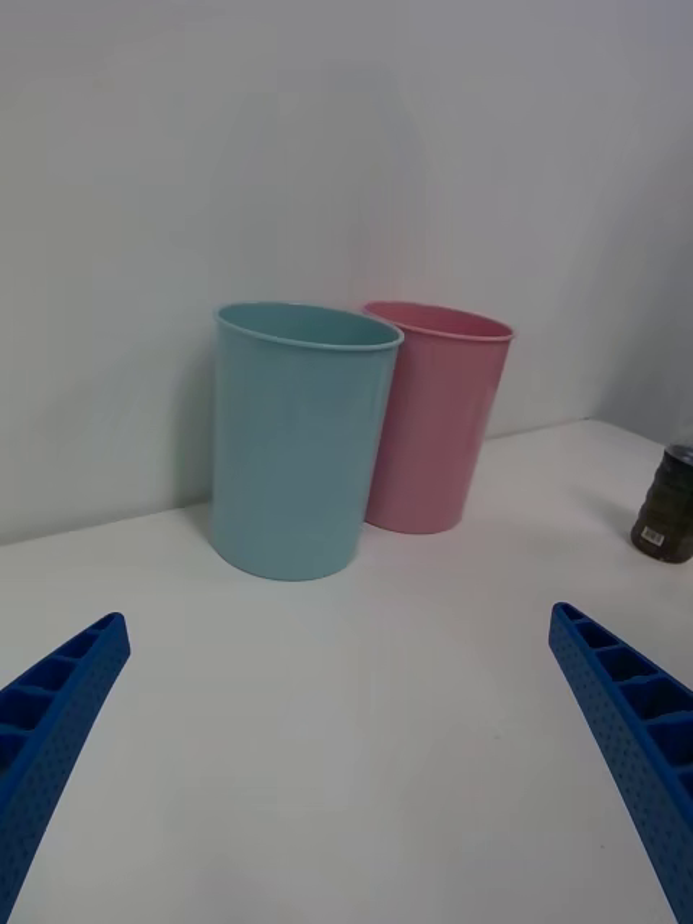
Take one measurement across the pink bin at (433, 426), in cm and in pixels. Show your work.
True span ≈ 25.5 cm
Edges: (438, 306), (438, 532)
Span in pixels = 532 - 306 = 226 px
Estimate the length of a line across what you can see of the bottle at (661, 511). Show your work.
True span ≈ 11.3 cm
Edges: (661, 459), (661, 560)
Span in pixels = 560 - 459 = 101 px
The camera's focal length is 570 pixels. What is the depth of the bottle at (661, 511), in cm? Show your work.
Distance = focal length × true span / span in pixels = 570 × 11.3 / 101 = 63.8 cm
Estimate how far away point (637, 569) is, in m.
0.605
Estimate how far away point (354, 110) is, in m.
0.544
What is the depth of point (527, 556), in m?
0.596
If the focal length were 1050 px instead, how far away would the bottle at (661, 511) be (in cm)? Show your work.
Distance = focal length × true span / span in pixels = 1050 × 11.3 / 101 = 117.5 cm
